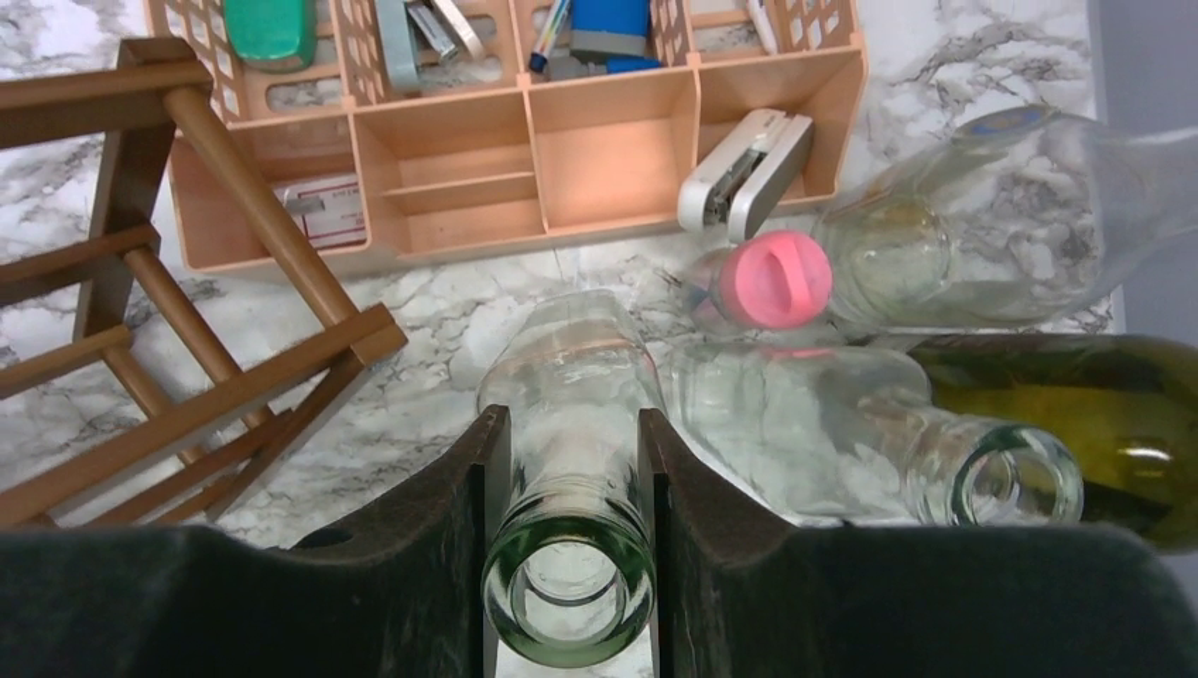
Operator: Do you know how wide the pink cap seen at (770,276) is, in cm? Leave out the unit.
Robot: 4.6
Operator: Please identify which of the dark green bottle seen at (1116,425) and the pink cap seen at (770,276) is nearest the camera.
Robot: dark green bottle
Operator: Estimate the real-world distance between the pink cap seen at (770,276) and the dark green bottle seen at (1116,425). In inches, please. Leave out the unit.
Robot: 4.8
